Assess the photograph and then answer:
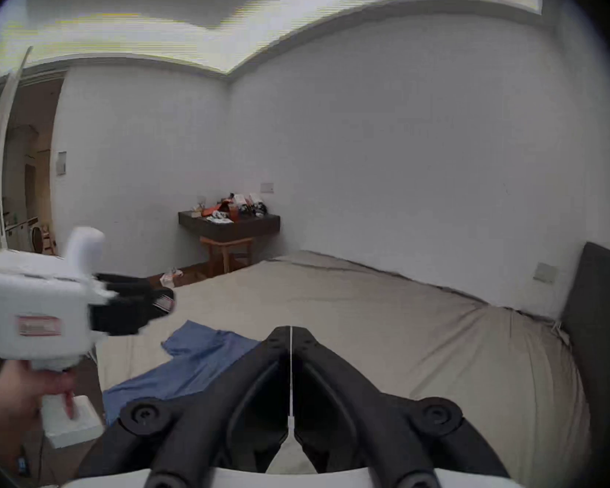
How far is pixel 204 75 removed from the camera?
1675 millimetres

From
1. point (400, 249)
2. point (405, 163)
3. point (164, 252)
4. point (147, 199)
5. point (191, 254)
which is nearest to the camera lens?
point (405, 163)

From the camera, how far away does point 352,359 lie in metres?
0.592

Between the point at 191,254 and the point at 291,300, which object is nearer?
the point at 291,300

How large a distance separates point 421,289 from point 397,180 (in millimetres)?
653

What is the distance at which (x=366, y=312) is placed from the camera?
33.87 inches

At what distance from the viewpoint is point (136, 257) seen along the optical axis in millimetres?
1615

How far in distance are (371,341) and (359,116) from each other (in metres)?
1.300

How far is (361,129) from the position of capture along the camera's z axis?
1.211 m

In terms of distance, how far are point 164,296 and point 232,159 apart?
2231 mm

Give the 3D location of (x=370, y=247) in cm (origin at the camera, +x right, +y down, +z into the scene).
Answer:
(43.3, 2.3, 134.9)

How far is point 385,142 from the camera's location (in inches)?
44.85

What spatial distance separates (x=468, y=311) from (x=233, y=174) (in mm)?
2343

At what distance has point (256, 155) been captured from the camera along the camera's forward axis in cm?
185.3

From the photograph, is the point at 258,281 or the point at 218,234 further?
the point at 218,234

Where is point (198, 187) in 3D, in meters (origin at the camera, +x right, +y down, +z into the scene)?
(-1.122, -0.601, 1.985)

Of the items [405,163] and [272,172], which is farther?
[272,172]

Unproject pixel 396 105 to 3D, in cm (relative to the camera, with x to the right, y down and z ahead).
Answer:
(57.5, -84.4, 102.9)

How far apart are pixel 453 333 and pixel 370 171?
40.25 inches

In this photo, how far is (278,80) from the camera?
150.5cm

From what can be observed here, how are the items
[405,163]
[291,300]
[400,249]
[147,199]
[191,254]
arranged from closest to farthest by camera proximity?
[291,300]
[405,163]
[400,249]
[147,199]
[191,254]

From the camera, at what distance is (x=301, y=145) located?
60.02 inches

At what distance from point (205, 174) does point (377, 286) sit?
198.0 cm
